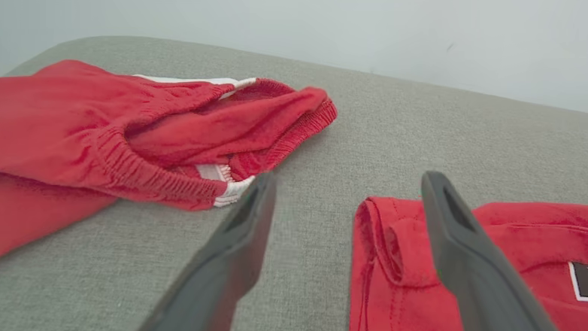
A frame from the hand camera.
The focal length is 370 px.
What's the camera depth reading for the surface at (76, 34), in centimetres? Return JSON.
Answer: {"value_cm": 60.5}
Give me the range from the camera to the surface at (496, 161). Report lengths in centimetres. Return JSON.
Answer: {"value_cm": 29.5}
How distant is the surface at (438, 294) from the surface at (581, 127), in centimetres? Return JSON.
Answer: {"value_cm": 35.4}
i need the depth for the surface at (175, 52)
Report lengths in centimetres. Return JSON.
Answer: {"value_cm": 41.3}
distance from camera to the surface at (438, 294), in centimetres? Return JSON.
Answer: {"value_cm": 18.2}
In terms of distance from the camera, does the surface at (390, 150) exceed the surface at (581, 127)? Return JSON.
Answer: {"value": false}
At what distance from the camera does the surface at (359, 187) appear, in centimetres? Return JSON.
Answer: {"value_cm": 25.2}
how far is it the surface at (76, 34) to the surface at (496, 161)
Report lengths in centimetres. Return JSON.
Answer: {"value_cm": 63.0}
